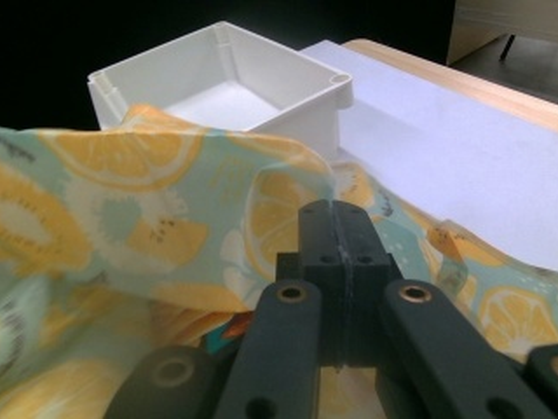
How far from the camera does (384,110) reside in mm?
413

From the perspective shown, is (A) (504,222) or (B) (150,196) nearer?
(B) (150,196)

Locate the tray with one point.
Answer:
(311, 96)

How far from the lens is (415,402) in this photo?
0.198ft

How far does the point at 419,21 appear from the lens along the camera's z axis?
1082 millimetres

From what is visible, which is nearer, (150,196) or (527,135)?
(150,196)

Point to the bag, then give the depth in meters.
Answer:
[102, 201], 0.142 meters

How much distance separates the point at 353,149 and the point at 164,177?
0.876 feet

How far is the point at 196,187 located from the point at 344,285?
78 mm

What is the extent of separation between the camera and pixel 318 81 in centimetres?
35.8

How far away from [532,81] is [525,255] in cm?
162.4

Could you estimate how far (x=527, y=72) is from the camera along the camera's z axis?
5.060ft

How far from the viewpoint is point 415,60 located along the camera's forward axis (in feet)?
1.648

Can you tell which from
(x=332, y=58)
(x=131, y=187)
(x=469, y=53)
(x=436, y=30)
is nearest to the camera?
(x=131, y=187)

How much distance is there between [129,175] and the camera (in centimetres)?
14.0

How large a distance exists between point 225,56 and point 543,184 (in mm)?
417

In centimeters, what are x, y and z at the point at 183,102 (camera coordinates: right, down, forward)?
(-13.2, -15.0, 53.5)

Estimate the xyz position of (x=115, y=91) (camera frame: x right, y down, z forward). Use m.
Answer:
(-0.205, -0.149, 0.486)

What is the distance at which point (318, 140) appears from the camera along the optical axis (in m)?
0.337
